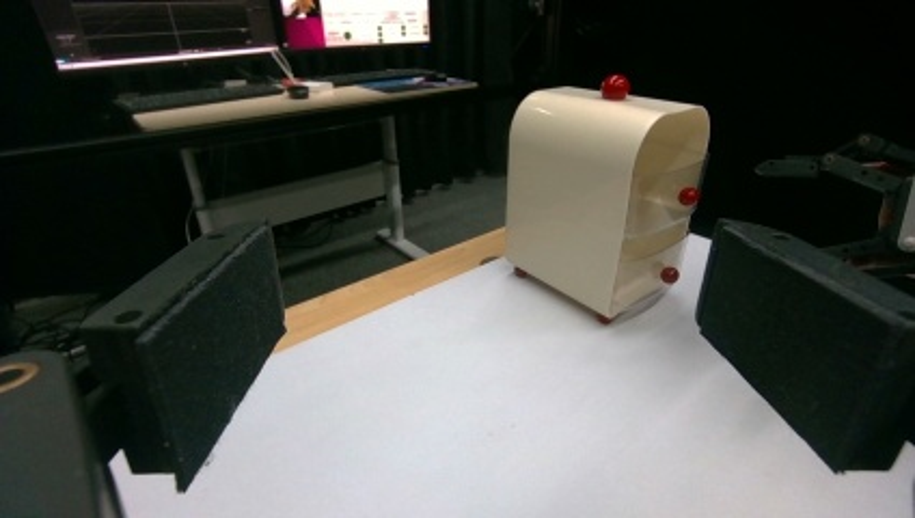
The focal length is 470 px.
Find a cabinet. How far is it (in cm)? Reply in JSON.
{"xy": [605, 195], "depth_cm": 42.4}
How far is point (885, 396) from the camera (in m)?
0.064
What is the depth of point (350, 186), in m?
1.920
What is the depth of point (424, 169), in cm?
258.8
